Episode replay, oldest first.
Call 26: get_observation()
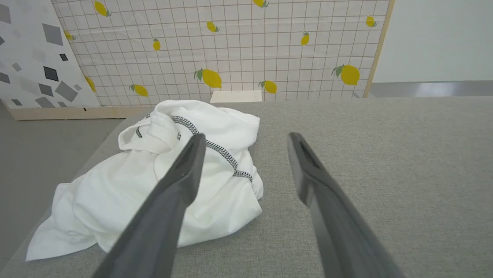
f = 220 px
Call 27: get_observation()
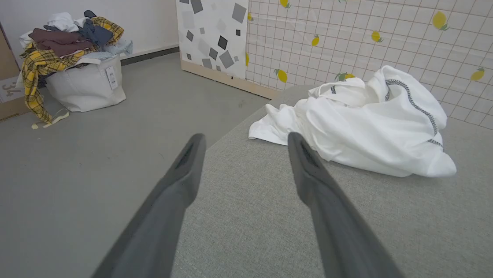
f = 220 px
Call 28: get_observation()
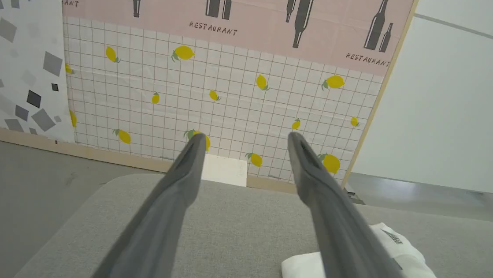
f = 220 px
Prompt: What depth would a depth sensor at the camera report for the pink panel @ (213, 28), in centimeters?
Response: 75.1 cm

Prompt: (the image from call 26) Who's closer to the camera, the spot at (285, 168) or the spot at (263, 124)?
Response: the spot at (285, 168)

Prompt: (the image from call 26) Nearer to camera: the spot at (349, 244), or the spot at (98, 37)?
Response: the spot at (349, 244)

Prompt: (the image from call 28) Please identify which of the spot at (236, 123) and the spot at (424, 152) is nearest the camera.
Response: the spot at (236, 123)

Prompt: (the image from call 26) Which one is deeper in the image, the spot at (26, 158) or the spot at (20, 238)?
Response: the spot at (26, 158)

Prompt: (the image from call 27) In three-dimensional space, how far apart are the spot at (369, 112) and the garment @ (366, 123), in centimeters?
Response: 2.9 cm

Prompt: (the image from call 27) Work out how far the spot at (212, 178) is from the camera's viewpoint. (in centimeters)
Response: 27.8 cm

